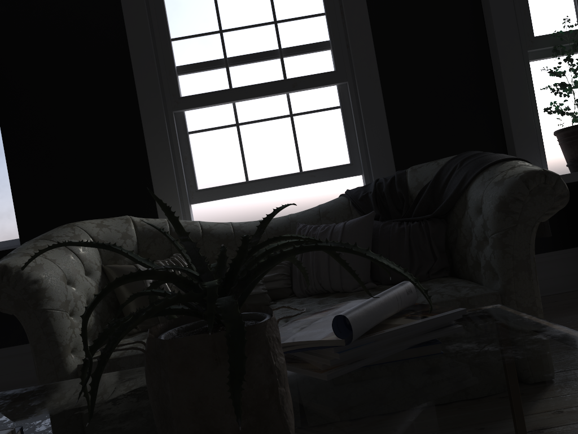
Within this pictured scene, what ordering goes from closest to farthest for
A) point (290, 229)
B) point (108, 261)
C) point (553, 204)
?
1. point (553, 204)
2. point (108, 261)
3. point (290, 229)

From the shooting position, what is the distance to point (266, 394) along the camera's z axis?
64 cm

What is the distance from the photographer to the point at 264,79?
387 cm

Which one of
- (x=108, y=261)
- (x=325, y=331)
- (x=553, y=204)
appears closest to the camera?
(x=325, y=331)

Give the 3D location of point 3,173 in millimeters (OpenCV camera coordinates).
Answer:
(-2431, -453, 4265)

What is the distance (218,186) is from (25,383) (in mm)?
2140

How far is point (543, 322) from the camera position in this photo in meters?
1.12

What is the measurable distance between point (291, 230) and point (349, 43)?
62.6 inches

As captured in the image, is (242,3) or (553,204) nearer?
(553,204)

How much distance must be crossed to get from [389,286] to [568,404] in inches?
83.5

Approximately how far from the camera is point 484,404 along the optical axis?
2.42ft

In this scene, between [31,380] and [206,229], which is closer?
[206,229]

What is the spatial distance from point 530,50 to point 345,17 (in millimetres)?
1449

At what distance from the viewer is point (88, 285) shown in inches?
107

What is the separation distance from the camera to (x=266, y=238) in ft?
10.8

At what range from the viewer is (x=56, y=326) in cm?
230

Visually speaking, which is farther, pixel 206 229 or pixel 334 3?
pixel 334 3

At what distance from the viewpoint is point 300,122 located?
12.9 feet

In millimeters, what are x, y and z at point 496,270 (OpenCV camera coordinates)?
(974, 203, 2349)

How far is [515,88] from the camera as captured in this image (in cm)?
383

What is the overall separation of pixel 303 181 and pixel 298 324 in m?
2.86

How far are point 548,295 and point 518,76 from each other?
171 cm

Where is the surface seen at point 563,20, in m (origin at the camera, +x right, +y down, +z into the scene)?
(2.14, -1.60, 3.89)
